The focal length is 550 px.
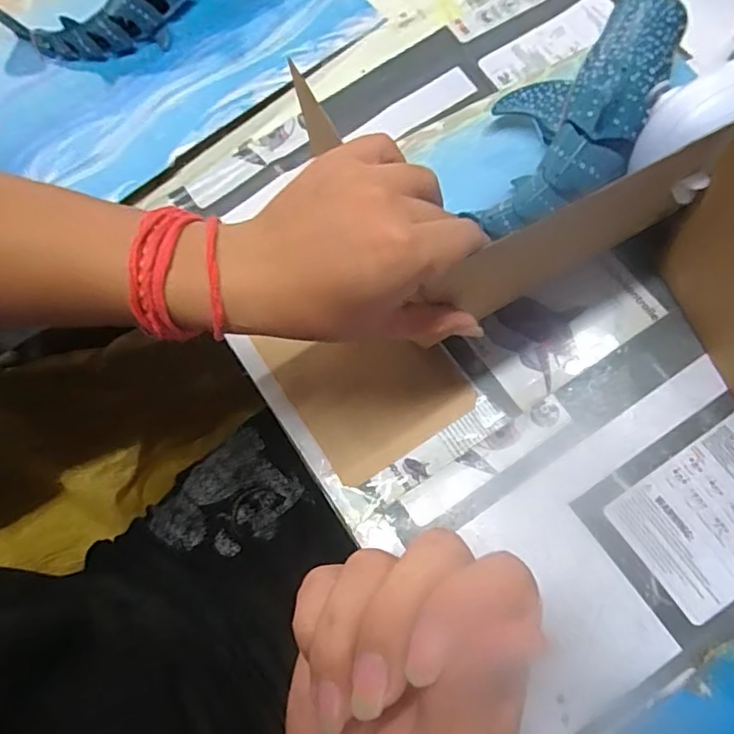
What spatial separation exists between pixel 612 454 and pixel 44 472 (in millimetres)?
813

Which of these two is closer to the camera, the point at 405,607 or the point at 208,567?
the point at 405,607

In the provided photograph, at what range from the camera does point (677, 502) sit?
327 mm

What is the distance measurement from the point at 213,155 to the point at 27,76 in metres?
0.188

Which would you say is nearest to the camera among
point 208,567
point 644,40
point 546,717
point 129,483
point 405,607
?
point 405,607

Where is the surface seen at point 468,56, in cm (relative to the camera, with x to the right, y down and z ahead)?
(8.9, -25.3, 49.9)

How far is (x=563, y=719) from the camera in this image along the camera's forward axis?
292mm

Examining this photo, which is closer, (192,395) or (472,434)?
(472,434)

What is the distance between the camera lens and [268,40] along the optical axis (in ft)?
1.728

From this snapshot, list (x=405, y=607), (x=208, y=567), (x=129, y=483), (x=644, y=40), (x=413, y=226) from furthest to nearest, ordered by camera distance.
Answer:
(x=129, y=483) → (x=208, y=567) → (x=644, y=40) → (x=413, y=226) → (x=405, y=607)

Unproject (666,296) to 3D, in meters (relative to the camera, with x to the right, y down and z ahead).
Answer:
(0.217, -0.047, 0.388)

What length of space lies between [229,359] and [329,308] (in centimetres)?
66.1

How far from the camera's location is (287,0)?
1.788ft

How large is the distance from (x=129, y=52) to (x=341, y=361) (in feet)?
1.132

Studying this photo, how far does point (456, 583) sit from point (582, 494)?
234 millimetres

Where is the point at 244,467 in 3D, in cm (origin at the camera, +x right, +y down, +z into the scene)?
(-12.0, 10.7, 55.5)

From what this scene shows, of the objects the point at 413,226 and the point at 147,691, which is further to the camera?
the point at 147,691

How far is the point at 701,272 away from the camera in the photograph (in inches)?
13.82

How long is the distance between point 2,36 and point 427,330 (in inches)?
19.74

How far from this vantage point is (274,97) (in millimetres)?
501

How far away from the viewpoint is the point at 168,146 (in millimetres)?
490

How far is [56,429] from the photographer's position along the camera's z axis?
849 mm

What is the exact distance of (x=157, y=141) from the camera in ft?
1.619
